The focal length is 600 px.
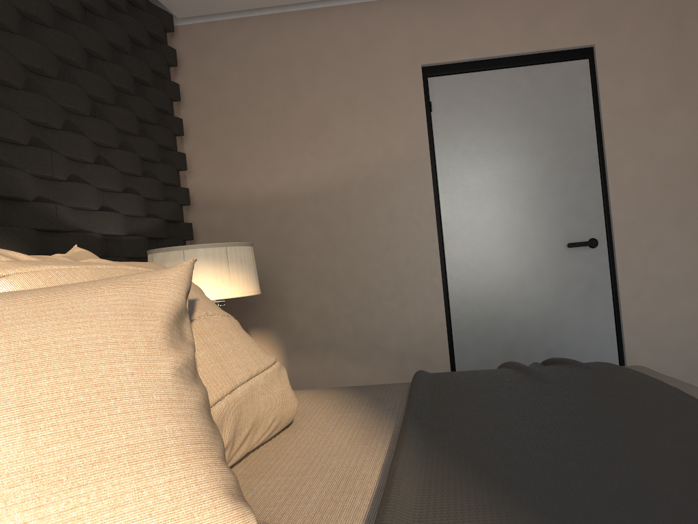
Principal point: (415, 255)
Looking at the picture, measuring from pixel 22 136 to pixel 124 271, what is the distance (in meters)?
1.40

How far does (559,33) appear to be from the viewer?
3.44 meters

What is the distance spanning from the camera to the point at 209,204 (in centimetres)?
358

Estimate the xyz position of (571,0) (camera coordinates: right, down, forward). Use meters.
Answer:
(0.90, -1.46, 3.44)

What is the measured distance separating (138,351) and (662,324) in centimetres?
320

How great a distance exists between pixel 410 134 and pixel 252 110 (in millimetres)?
955

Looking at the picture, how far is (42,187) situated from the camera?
7.31ft

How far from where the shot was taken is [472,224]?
3.52 meters

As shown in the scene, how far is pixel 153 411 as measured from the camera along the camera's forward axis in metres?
0.68

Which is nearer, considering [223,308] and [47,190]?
[47,190]

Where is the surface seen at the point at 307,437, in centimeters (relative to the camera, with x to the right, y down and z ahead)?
(-22, 37, 122)

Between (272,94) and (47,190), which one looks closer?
(47,190)

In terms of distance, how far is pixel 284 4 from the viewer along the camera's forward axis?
3.45m

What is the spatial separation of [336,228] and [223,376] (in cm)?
254

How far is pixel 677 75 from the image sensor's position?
134 inches

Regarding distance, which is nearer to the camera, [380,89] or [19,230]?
[19,230]

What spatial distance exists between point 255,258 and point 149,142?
0.89m

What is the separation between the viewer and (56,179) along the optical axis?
230 cm

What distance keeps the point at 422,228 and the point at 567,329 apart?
40.4 inches

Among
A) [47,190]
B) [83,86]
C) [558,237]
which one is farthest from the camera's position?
[558,237]

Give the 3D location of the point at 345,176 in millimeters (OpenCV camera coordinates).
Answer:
(-409, -468, 3526)

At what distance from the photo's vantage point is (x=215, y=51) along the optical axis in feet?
11.8

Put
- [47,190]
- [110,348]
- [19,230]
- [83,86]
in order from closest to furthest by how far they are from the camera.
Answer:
[110,348] → [19,230] → [47,190] → [83,86]
